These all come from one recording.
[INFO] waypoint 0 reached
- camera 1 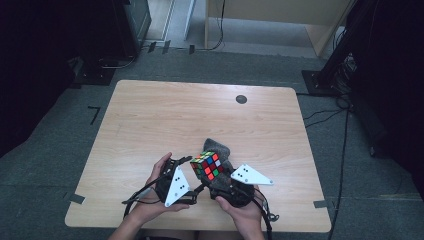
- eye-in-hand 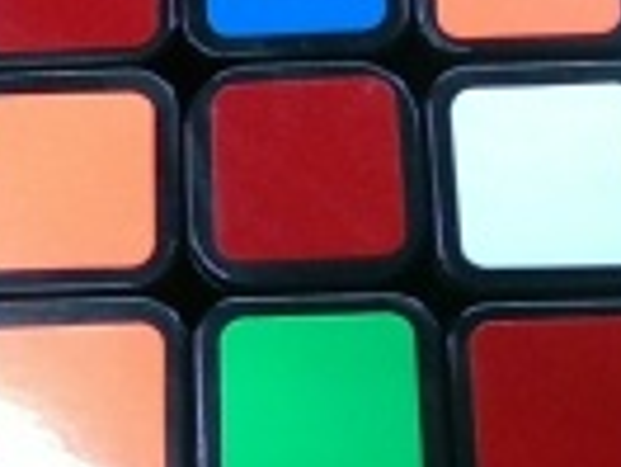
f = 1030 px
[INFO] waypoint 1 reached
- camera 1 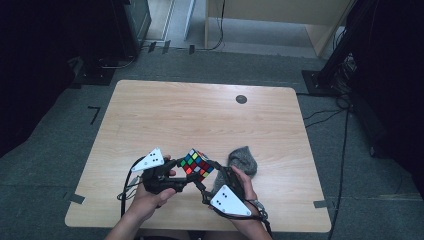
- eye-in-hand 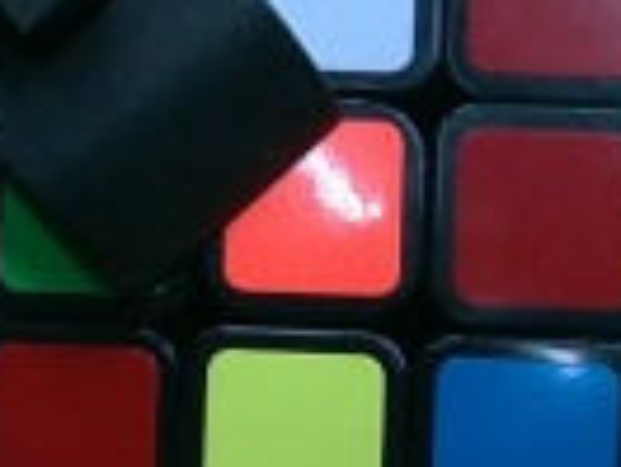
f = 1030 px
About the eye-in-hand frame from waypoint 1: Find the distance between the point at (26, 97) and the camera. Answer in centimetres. 7.6 cm
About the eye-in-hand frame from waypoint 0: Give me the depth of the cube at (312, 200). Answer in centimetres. 8.3 cm
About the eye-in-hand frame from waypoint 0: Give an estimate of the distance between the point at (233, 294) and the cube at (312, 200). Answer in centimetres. 1.0 cm
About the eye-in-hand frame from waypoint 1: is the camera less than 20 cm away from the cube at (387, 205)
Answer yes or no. Yes
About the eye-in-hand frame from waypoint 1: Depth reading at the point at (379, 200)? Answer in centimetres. 8.9 cm
